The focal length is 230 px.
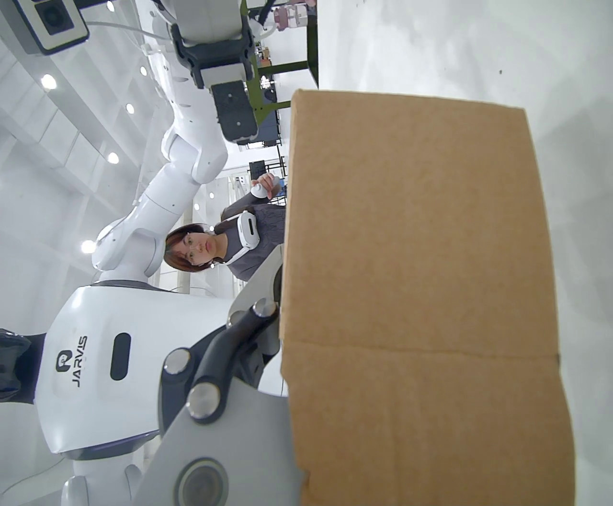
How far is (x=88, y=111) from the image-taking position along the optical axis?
163.83 inches

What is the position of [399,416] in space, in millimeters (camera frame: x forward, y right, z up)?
(46, 22, -38)

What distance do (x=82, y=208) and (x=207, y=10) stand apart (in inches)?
211.10

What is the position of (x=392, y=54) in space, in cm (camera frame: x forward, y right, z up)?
(21.9, 9.7, 18.8)

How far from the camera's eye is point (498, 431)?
44mm

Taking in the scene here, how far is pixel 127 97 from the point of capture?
512.3 centimetres

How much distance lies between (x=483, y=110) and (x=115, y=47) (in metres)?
7.64

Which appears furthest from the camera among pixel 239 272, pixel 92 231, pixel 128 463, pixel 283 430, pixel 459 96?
pixel 92 231

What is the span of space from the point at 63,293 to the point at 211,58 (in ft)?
16.95

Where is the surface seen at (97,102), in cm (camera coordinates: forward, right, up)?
(435.5, -408.7, 280.0)

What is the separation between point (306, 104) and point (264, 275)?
0.07 metres

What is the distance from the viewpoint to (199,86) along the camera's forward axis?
0.441 feet

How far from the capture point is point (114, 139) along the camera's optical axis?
15.381 ft

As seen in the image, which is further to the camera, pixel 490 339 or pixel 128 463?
pixel 128 463

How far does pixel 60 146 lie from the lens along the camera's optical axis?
3662mm

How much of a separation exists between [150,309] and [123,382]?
0.381 feet

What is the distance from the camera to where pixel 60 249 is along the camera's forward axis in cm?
358.1

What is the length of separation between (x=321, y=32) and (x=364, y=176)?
0.50m

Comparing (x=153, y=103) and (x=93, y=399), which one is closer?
(x=93, y=399)

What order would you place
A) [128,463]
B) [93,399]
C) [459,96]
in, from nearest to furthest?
[459,96] < [93,399] < [128,463]

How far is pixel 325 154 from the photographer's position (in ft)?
0.23

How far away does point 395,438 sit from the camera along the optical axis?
0.146 feet

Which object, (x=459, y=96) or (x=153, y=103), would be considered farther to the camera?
(x=153, y=103)
